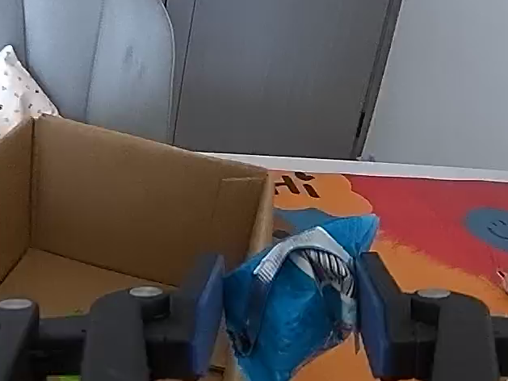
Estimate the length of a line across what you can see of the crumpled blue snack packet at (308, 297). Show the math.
Physical span ~ 2.8 cm
Endpoints: (273, 244), (339, 342)
Span in the image = sqrt((339 - 273)**2 + (342 - 244)**2) = 118 px
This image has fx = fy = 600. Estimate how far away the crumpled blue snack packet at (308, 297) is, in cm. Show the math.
Depth = focal length * physical span / span in the image = 600 * 2.8 / 118 = 14.2 cm
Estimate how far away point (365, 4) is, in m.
2.044
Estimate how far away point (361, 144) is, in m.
2.251
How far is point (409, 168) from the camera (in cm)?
64.9
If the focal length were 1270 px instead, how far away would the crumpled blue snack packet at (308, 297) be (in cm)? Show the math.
Depth = focal length * physical span / span in the image = 1270 * 2.8 / 118 = 30.1 cm
